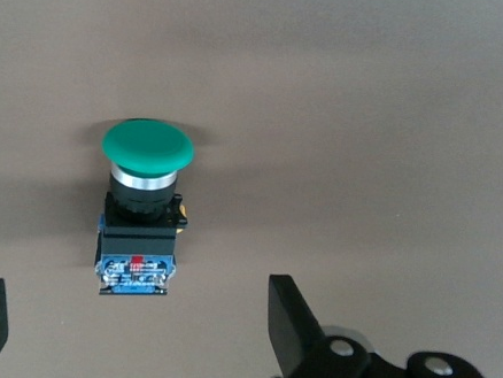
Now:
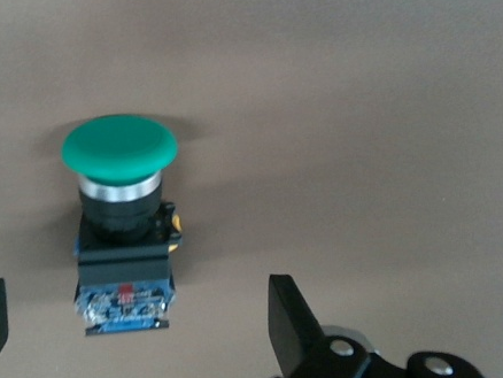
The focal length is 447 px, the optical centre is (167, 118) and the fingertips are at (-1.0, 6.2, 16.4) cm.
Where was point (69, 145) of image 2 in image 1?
[108, 140]
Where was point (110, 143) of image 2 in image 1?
[141, 142]
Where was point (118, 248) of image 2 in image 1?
[136, 226]
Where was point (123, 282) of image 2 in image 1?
[136, 254]
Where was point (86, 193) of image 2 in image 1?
[117, 179]
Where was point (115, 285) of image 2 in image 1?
[129, 256]
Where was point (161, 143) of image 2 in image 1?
[181, 148]
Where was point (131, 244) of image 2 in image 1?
[147, 224]
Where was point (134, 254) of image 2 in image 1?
[148, 233]
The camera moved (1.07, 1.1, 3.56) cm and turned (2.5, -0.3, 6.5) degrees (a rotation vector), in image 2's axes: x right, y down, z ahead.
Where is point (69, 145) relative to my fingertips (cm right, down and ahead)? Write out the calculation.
Same point in image 1: (108, 140)
Lens distortion: small
Without the rotation = (108, 140) rotated by (-2.5, 0.3, -6.5) degrees = (114, 166)
Parallax in x = 114 - 69 = 45 px
Pixels from centre = 114 - 167 = -53 px
Depth = (focal length * move right - pixels from centre * move ahead) / parallax = (447 * 1.07 - (-53) * 3.56) / 45 = (478.29 - (-188.68)) / 45 = 666.97 / 45 = 14.8 cm
Right of the camera = (x - centre x) * depth / focal length = (69 - 167) * 14.8 / 447 = -3.2 cm
Down from the camera = (y - centre y) * depth / focal length = (145 - 118) * 14.8 / 447 = 0.9 cm
From the fingertips = (right, down, depth) - fingertips = (-3.2, 0.9, 14.8) - (-1.0, 6.2, 16.4) = (-2.2, -5.3, -1.6) cm
Would closing now pinch that exact spot? no
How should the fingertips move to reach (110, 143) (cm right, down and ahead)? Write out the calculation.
Same point in image 1: (141, 142)
Lens distortion: small
Without the rotation = (141, 142) rotated by (-2.5, 0.3, -6.5) degrees = (147, 164)
Parallax in x = 147 - 110 = 37 px
Pixels from centre = 147 - 167 = -20 px
Depth = (focal length * move right - pixels from centre * move ahead) / parallax = (447 * 1.07 - (-20) * 3.56) / 37 = (478.29 - (-71.2)) / 37 = 549.49 / 37 = 14.9 cm
Right of the camera = (x - centre x) * depth / focal length = (110 - 167) * 14.9 / 447 = -1.9 cm
Down from the camera = (y - centre y) * depth / focal length = (143 - 118) * 14.9 / 447 = 0.8 cm
From the fingertips = (right, down, depth) - fingertips = (-1.9, 0.8, 14.9) - (-1.0, 6.2, 16.4) = (-0.9, -5.4, -1.5) cm
Would closing now pinch that exact spot? no
